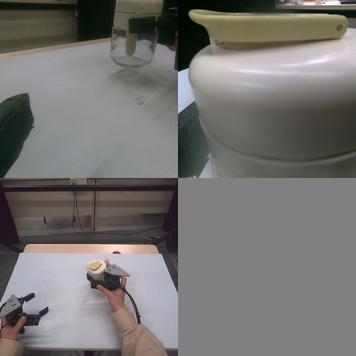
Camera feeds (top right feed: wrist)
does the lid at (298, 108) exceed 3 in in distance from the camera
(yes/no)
no

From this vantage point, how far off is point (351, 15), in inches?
approximately 44.3 in

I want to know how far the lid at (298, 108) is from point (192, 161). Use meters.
approximately 0.055 m

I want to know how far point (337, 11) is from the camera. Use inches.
approximately 46.1 in

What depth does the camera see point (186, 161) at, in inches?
approximately 2.7 in

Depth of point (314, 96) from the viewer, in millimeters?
approximately 41 mm

